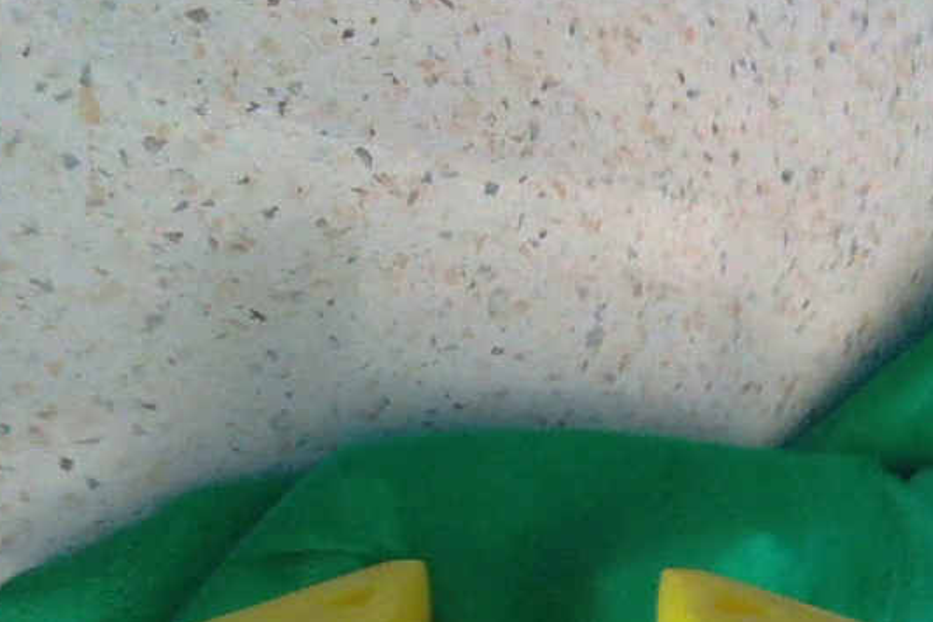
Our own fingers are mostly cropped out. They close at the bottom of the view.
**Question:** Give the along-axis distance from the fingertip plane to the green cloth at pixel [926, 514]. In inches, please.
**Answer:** 1.6 in

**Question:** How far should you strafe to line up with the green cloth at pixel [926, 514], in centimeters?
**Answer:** Right 7.7 cm

